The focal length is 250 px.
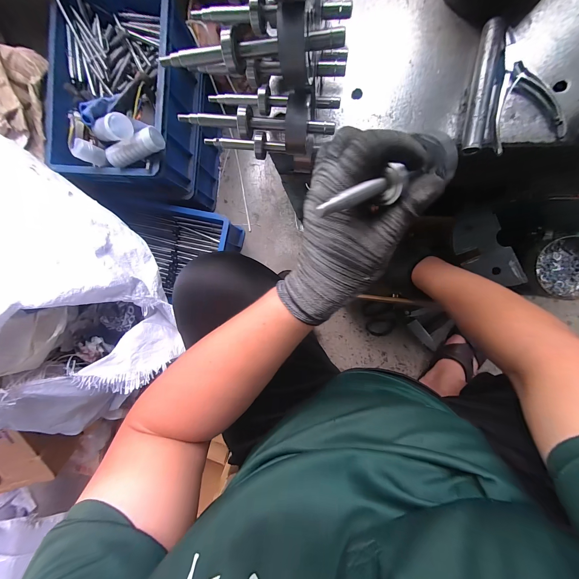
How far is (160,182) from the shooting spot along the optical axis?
2.122 feet

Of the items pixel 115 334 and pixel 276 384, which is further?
pixel 115 334

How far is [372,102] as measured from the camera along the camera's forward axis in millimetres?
314

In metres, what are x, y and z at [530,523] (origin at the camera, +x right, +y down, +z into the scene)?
(0.181, 0.176, 0.186)

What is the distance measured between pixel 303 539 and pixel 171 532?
108 mm

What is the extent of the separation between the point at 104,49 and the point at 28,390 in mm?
773

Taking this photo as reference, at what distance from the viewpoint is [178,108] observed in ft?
1.992

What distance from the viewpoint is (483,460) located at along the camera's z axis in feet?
0.849

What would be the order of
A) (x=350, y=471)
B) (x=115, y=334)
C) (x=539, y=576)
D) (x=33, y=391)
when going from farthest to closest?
(x=115, y=334) > (x=33, y=391) > (x=350, y=471) > (x=539, y=576)

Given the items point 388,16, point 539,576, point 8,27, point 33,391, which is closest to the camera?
point 539,576

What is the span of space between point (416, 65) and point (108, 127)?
1.723 feet

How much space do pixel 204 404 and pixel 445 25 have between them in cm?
51.5

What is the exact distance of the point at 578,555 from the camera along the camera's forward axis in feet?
0.519

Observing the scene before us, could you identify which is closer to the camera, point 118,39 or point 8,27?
point 118,39

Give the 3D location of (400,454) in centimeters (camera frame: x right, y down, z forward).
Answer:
(10.9, 16.2, 24.3)

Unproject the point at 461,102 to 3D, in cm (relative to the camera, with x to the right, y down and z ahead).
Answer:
(20.6, -22.4, 29.7)

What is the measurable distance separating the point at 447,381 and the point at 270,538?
602mm

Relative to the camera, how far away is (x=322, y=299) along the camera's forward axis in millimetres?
213

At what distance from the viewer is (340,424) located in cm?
28.3

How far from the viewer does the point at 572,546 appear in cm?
16.4

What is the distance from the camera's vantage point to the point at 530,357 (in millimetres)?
267

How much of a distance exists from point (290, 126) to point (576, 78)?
0.336 metres

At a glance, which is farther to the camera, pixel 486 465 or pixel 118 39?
pixel 118 39
